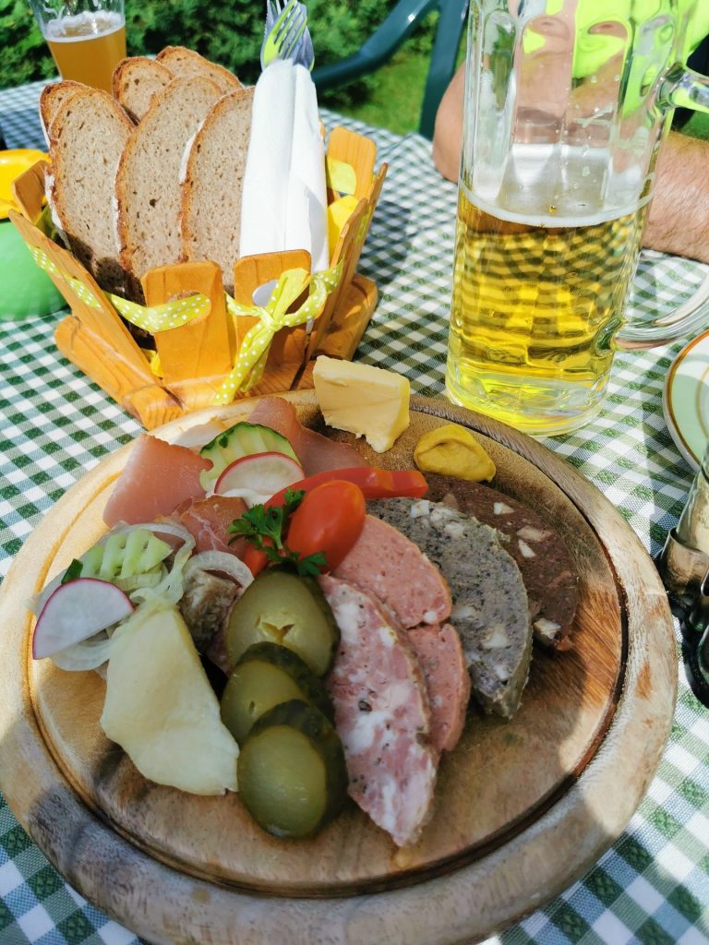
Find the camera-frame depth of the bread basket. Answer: 26.9 inches
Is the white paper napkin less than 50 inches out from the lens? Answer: Yes
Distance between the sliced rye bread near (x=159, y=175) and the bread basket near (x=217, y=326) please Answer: 4.4 inches
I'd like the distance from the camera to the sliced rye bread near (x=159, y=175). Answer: 28.3 inches
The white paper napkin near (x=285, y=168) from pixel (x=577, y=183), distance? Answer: 7.3 inches
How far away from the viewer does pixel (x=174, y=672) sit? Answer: 20.1 inches
